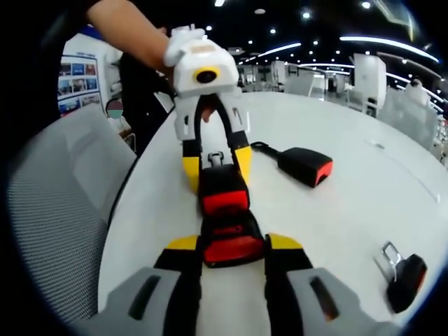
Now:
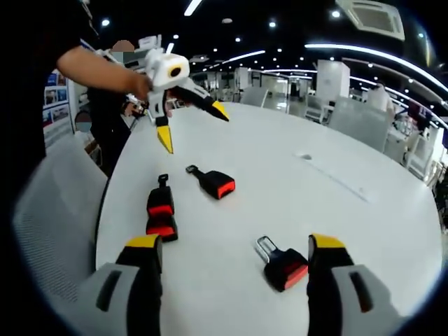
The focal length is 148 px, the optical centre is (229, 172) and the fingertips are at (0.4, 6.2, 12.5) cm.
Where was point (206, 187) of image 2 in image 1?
[288, 169]
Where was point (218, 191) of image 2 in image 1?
[316, 174]
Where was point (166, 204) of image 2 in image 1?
[240, 190]
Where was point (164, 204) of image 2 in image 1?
[237, 190]
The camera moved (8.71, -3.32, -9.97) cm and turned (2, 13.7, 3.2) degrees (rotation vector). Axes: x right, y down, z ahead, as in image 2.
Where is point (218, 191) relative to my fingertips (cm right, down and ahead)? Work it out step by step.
Same point in image 1: (316, 174)
Lens distortion: too large to triangulate
Estimated depth ≈ 27.8 cm
Right of the camera = (x - centre x) * depth / focal length = (218 - 229) * 27.8 / 148 = -2.1 cm
Down from the camera = (y - centre y) * depth / focal length = (191 - 172) * 27.8 / 148 = 3.6 cm
Offset = (right, down, depth) - fingertips = (-2.1, 3.6, 27.8) - (0.4, 6.2, 12.5) = (-2.5, -2.6, 15.3) cm
Would closing now pinch that exact spot? no
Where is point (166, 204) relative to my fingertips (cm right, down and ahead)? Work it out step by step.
Same point in image 1: (240, 190)
Lens distortion: too large to triangulate
Estimated depth ≈ 23.9 cm
Right of the camera ≈ -10.9 cm
Down from the camera ≈ 5.6 cm
Offset = (right, down, depth) - fingertips = (-10.9, 5.6, 23.9) - (0.4, 6.2, 12.5) = (-11.3, -0.6, 11.4) cm
Would closing now pinch that exact spot? no
